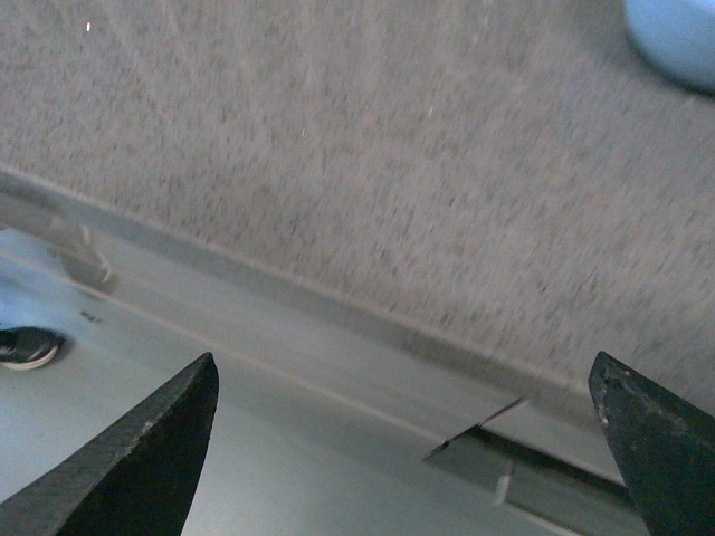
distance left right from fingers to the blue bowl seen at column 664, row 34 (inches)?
Right: 5.9 inches
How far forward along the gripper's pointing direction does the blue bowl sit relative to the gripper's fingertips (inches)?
7.2 inches
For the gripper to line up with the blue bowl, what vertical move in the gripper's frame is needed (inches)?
Up: 2.5 inches
